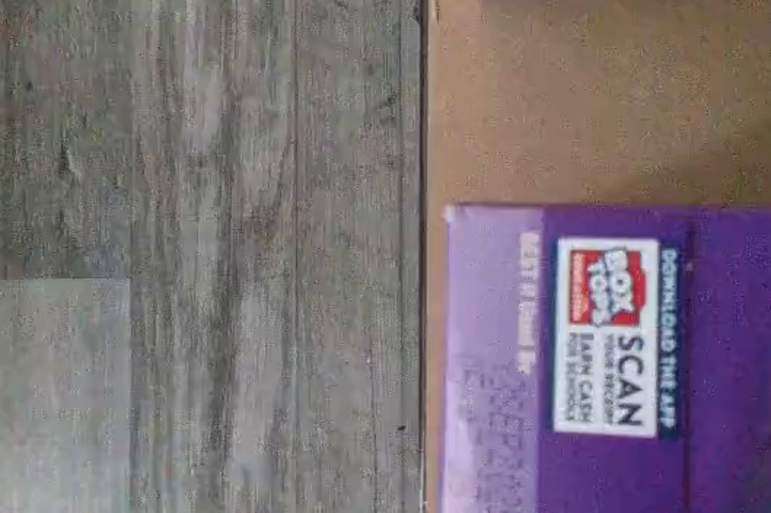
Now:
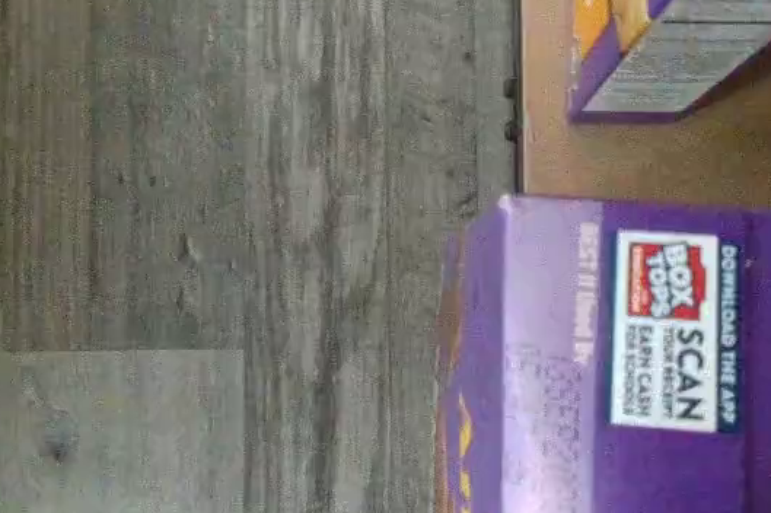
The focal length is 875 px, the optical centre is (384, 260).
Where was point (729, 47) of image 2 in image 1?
out of view
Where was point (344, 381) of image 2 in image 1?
[245, 314]
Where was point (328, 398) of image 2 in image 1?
[226, 334]
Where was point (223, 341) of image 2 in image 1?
[108, 269]
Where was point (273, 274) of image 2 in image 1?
[164, 192]
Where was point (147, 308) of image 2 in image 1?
[24, 230]
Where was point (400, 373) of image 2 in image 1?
[308, 307]
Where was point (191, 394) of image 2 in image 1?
[73, 328]
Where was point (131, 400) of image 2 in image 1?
[8, 333]
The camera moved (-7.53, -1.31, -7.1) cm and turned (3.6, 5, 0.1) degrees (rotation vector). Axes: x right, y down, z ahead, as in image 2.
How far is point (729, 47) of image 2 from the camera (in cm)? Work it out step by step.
Same point in image 1: out of view, so can't triangulate
Depth ≈ 28.8 cm
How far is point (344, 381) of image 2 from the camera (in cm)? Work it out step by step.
Same point in image 1: (245, 314)
Lens distortion: small
Corrected for the turn = (245, 314) rotated by (-3.6, -5, -0.1) degrees = (164, 371)
Disparity in x = 164 - 344 = -180 px
Pixels from centre = 164 - 384 = -220 px
Depth = (focal length × move right - pixels from centre × move ahead) / disparity = (875 × (-7.53) - (-220) × (-7.1)) / (-180) = (-6588.75 - 1562) / (-180) = -8150.75 / (-180) = 45.3 cm
